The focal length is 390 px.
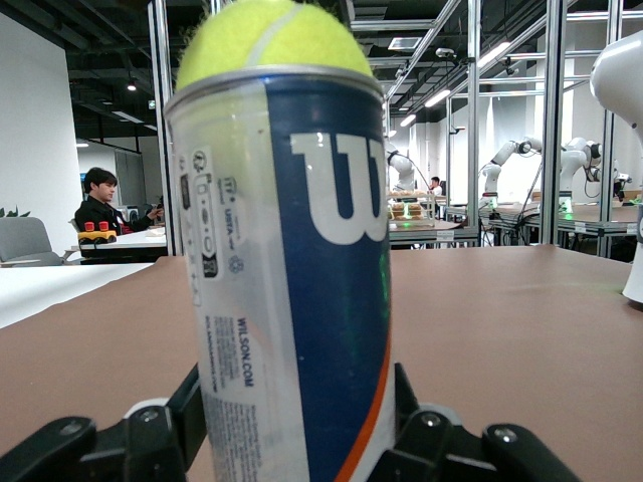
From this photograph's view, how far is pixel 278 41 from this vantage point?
0.342 ft

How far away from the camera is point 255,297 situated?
0.345 ft

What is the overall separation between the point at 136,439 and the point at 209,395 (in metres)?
0.022

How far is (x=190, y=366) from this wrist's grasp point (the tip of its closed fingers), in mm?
311

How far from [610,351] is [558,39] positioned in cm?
112.7

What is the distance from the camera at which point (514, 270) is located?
0.853 metres

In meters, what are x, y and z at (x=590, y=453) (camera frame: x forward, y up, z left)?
(0.265, -0.143, -0.182)

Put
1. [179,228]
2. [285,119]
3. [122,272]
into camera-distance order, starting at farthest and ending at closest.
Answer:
[179,228], [122,272], [285,119]

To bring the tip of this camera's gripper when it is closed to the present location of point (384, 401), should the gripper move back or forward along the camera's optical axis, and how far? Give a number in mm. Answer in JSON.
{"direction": "back", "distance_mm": 46}

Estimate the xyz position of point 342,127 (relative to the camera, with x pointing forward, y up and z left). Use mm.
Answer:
(105, 32, -5)

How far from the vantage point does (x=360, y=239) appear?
0.362 feet

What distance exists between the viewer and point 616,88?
533 mm

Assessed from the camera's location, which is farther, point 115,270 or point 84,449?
point 115,270

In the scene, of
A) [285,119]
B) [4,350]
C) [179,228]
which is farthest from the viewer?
[179,228]

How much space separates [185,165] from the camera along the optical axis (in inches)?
4.26

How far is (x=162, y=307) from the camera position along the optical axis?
67.5 centimetres

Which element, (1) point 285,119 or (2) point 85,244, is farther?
(2) point 85,244

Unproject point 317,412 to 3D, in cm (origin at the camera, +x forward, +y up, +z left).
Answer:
(10.7, -4.6, 0.2)

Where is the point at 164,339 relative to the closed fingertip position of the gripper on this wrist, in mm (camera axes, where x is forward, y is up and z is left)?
(351, -64, 203)

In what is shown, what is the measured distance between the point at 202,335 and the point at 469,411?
0.925ft

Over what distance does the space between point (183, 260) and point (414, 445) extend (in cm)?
115.9

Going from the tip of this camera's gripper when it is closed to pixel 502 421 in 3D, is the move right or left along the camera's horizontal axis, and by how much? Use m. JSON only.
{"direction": "right", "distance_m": 0.152}

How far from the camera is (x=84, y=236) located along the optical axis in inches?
71.03

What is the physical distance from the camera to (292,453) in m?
0.107

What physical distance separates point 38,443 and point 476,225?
1.981m

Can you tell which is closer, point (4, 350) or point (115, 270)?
point (4, 350)

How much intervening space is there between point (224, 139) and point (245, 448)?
0.085m
